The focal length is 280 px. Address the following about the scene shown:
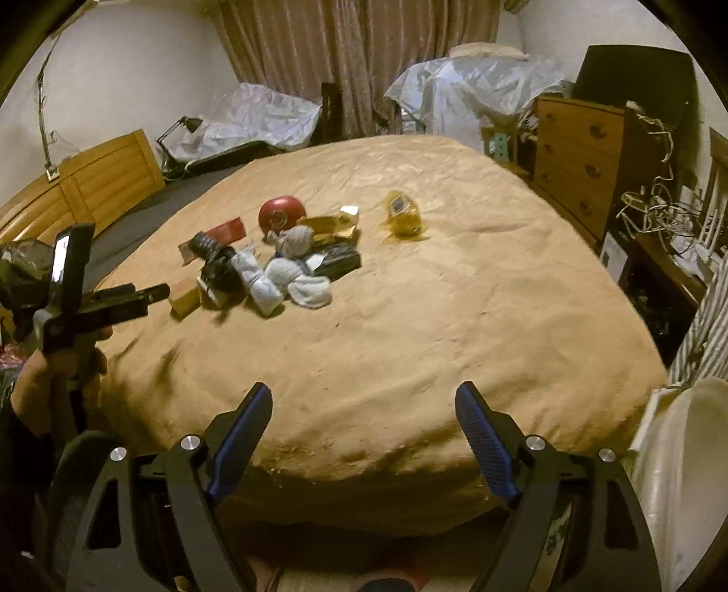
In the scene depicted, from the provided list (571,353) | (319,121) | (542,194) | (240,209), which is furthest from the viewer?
(319,121)

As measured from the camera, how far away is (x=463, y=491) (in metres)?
0.165

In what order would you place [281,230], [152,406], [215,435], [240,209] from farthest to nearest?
[240,209] → [281,230] → [152,406] → [215,435]

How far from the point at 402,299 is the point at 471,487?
18.4cm

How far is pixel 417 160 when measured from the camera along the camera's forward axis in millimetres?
751

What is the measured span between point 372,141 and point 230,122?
4.749ft

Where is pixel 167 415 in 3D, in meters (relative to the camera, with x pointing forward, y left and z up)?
(0.216, 0.201, -0.109)

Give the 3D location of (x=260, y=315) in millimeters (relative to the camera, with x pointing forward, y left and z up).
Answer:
(298, 117, -8)

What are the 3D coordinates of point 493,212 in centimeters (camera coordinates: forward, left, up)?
(41.0, -21.3, 15.9)

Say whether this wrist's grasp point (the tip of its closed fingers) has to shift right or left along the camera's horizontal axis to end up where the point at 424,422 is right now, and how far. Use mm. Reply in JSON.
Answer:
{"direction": "right", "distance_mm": 40}

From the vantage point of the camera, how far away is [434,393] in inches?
7.62

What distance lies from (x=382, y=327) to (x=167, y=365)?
0.248 meters

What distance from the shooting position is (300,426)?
197 mm

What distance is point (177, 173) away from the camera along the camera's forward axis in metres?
1.476

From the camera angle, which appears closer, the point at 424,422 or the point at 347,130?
the point at 424,422

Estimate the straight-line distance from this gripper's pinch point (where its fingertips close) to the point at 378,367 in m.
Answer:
0.093

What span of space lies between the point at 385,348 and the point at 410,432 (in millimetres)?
78

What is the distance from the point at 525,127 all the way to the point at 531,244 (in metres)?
1.710

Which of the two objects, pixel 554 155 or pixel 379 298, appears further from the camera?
pixel 554 155

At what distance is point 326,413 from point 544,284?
25.5 cm

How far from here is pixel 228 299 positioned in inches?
13.04

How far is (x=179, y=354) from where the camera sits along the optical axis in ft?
0.879

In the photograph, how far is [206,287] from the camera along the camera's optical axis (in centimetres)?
30.3

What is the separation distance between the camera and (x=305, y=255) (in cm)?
33.4

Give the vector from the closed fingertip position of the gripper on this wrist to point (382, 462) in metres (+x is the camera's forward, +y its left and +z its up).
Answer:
(0.044, -0.011, -0.071)

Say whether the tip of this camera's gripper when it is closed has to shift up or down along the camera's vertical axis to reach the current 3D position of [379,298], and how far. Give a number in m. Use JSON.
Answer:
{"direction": "up", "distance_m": 0.046}

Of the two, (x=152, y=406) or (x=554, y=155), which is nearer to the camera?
(x=152, y=406)
